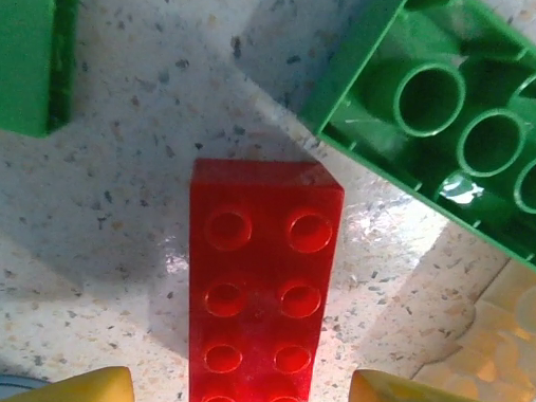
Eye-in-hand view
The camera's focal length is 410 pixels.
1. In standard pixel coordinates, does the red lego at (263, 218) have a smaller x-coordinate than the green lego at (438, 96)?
Yes
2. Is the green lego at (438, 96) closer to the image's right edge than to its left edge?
Yes
